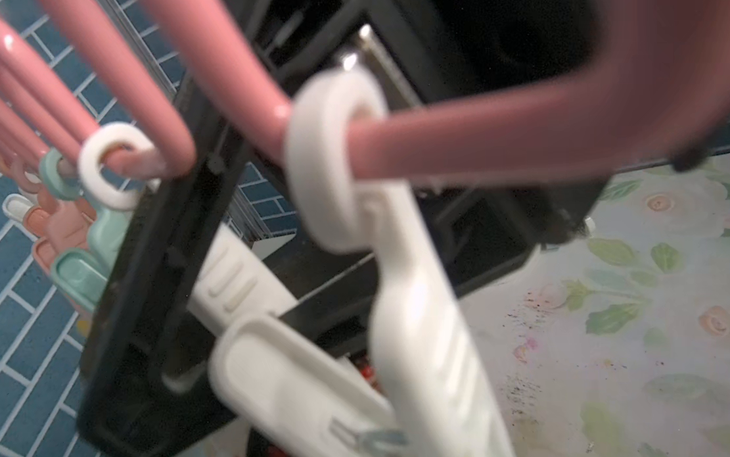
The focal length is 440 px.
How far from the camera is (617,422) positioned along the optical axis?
0.435m

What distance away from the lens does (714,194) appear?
56.1cm

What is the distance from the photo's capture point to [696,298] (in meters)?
0.492

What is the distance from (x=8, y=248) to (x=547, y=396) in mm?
578

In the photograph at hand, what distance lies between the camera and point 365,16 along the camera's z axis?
71 mm

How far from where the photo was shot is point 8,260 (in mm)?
420

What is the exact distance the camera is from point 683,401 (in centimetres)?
43.4

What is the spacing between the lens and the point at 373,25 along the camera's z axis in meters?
0.072

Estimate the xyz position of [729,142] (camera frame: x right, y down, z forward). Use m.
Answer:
(0.421, -0.096, 0.623)

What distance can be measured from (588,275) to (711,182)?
0.170 m

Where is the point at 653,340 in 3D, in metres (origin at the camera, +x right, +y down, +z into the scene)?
(0.263, 0.099, 0.474)

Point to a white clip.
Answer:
(435,358)

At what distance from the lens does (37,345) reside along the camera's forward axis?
43.7 centimetres
